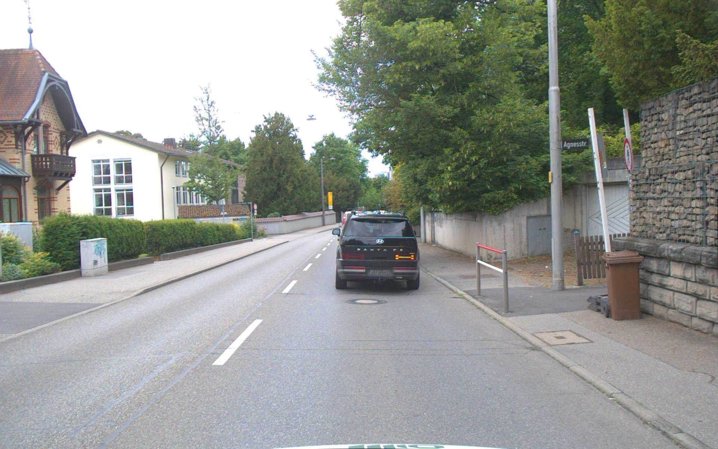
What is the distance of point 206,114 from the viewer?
2570 inches

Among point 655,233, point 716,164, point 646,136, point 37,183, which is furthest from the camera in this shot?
point 37,183

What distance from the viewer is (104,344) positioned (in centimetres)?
828

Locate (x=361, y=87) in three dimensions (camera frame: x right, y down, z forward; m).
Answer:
(-0.10, -4.28, 20.36)

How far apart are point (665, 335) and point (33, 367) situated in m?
7.57

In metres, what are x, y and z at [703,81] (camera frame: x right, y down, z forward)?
(4.44, -1.74, 7.91)

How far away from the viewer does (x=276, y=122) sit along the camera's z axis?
74.1 meters

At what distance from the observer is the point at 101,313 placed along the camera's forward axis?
1175 cm

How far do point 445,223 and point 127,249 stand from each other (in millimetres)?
13394

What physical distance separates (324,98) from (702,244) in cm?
1609

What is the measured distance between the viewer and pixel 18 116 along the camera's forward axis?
31.1 metres

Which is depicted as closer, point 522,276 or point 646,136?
point 646,136

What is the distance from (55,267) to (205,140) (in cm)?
4862

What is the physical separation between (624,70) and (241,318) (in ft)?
22.9

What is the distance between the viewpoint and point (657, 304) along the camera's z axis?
28.1ft

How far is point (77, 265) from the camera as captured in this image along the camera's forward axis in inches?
744

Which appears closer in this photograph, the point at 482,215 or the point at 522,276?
the point at 522,276

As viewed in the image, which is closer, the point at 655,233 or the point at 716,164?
the point at 716,164

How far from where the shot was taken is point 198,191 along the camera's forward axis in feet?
206

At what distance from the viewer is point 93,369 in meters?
6.68

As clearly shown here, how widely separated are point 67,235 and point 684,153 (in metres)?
16.8

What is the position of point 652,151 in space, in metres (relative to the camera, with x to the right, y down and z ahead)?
(4.40, -1.00, 9.23)

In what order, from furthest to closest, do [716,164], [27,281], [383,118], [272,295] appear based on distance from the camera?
[383,118] → [27,281] → [272,295] → [716,164]
